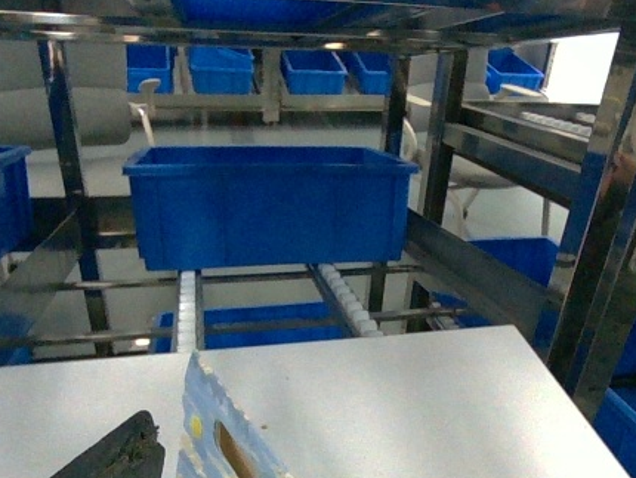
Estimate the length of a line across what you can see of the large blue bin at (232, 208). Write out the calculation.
Actual span ~ 43.8 cm
Opposite edges: (133, 208), (406, 208)
Span in pixels = 406 - 133 = 273 px
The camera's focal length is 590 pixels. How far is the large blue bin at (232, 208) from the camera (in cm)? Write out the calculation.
Depth = focal length * actual span / span in pixels = 590 * 43.8 / 273 = 94.7 cm
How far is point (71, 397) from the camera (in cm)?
51.2
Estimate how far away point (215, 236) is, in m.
0.954
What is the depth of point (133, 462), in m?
0.090
